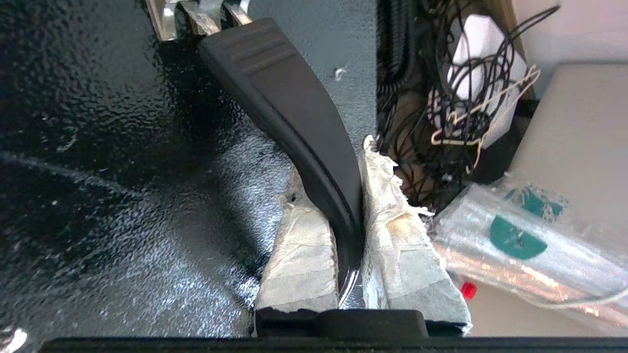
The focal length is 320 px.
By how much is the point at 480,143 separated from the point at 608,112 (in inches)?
10.80

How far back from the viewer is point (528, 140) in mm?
845

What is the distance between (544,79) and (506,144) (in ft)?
0.66

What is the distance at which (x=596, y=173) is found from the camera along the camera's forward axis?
69.3 centimetres

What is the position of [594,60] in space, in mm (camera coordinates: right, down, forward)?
(686, -285, 766)

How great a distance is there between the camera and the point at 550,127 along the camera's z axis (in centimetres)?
81.2

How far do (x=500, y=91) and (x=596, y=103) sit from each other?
21.3cm

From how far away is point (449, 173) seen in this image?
82.2 cm

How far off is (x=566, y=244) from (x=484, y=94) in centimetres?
39.1

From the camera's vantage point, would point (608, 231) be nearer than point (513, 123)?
Yes

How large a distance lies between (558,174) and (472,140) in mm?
209

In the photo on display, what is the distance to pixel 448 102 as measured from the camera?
0.71 metres

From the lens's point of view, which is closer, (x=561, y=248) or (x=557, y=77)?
(x=561, y=248)

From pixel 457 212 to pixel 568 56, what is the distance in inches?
22.24

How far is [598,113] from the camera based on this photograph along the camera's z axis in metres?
0.74

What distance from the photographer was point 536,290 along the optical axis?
1.708 ft

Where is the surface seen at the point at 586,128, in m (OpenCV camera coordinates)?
(0.649, -0.115, 0.748)

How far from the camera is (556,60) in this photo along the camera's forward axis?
32.28 inches

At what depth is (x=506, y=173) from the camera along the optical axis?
2.777ft

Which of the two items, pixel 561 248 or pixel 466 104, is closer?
pixel 561 248

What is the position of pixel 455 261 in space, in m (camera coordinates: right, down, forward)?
(0.248, 0.149, 0.555)
